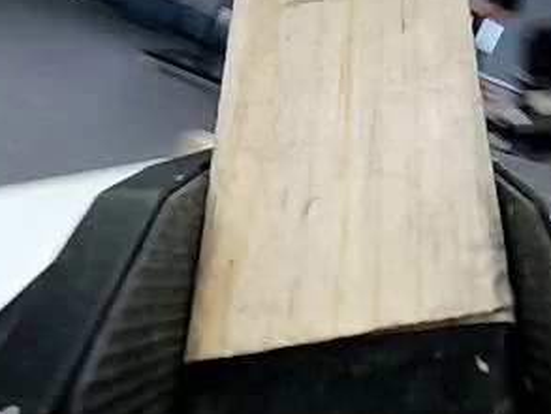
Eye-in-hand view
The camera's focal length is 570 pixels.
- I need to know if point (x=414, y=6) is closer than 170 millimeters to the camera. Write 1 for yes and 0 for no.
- 1
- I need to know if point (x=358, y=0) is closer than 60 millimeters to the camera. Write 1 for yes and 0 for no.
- 0
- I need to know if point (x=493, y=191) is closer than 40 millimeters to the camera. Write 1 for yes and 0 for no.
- 0
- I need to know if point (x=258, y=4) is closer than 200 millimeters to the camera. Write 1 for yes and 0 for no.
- 1
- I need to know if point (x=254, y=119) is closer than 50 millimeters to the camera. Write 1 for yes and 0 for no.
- 0
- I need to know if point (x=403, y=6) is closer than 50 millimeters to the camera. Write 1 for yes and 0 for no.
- 0
